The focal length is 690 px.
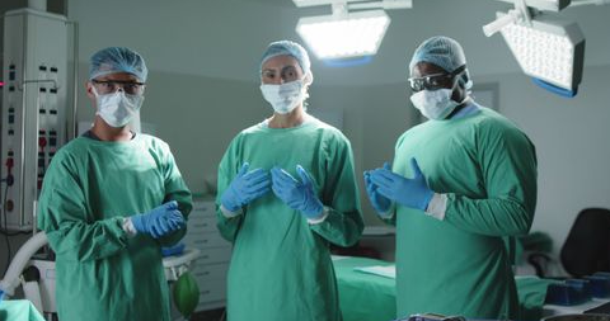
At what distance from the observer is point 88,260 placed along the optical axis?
2.21 meters

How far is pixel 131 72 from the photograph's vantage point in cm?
246

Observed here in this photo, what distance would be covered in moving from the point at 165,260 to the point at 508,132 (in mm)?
1800

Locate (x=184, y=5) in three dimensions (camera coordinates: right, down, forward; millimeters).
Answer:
(-962, -1243, 5534)

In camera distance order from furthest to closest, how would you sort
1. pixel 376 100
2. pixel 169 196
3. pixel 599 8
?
pixel 376 100
pixel 599 8
pixel 169 196

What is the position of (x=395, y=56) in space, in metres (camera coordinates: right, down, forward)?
(0.81, -0.93, 6.12)

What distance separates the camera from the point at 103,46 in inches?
199

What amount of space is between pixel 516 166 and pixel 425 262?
1.38 ft

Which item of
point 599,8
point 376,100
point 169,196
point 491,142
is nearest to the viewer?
point 491,142

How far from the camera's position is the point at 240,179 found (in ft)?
7.53

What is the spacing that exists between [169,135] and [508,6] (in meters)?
2.77

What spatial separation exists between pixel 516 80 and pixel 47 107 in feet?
11.4

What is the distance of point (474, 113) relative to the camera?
2.28 m

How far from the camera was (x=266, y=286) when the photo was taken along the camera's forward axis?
91.2 inches

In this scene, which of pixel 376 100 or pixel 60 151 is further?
pixel 376 100

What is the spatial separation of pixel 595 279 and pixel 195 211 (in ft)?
10.1

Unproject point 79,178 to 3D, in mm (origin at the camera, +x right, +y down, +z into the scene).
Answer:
(-745, 59, 2292)

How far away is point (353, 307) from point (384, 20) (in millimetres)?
1339

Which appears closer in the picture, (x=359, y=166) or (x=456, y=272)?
(x=456, y=272)

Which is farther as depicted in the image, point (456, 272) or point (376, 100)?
point (376, 100)

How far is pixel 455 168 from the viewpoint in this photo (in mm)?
2219

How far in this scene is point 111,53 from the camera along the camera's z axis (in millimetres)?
2415

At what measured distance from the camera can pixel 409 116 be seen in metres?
6.02
